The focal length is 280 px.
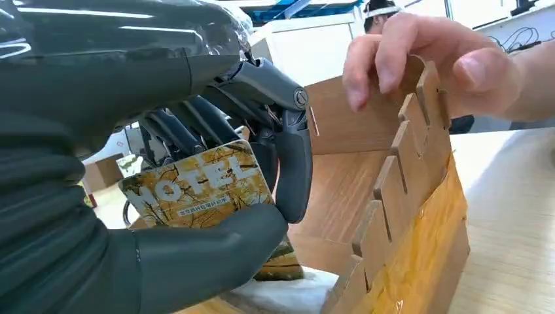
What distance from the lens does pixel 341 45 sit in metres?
0.48

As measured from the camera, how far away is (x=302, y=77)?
0.44 m

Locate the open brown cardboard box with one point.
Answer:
(405,216)
